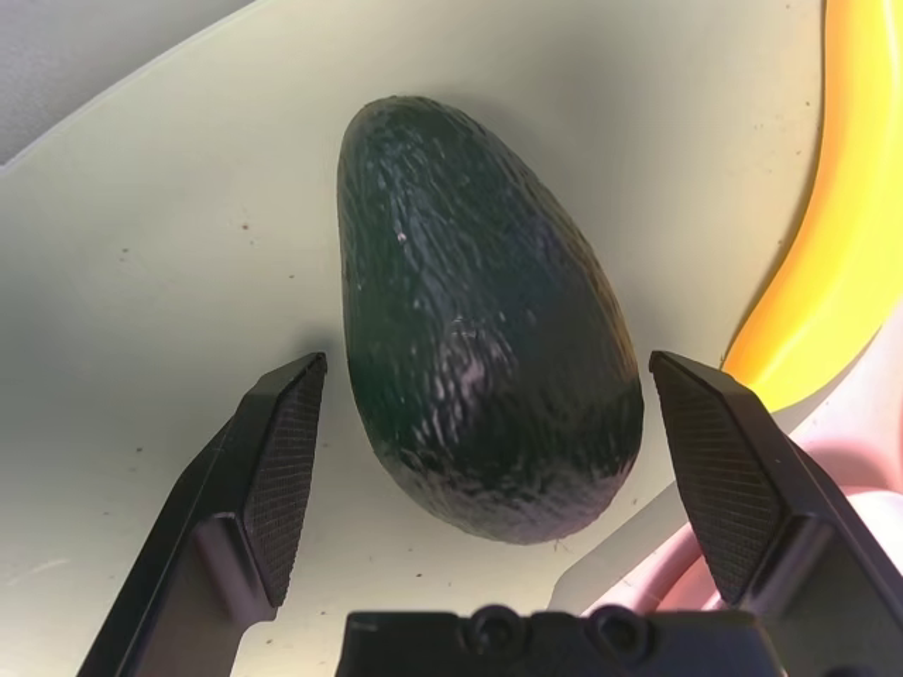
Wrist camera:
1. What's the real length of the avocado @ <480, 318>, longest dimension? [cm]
At its longest, the avocado @ <480, 318> measures roughly 9.2 cm.
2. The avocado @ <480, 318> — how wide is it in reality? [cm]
From the image, the width of the avocado @ <480, 318> is estimated at 5.4 cm.
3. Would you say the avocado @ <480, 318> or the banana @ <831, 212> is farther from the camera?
Between the avocado @ <480, 318> and the banana @ <831, 212>, the one lying at greater depth is the banana.
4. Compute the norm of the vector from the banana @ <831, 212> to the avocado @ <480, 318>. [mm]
The actual distance between the banana @ <831, 212> and the avocado @ <480, 318> is close to 152 mm.
